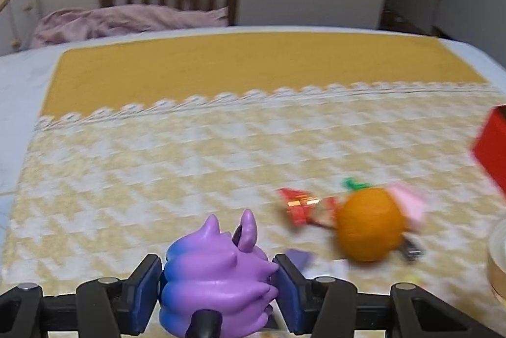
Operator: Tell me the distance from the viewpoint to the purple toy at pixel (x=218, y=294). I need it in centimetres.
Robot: About 11.7 cm from the camera.
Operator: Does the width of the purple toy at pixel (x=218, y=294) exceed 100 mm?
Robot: no
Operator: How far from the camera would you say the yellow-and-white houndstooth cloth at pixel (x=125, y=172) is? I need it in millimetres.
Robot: It's about 324 mm away.
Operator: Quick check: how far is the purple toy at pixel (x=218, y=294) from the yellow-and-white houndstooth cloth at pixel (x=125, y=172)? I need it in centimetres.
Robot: I get 22.6 cm.
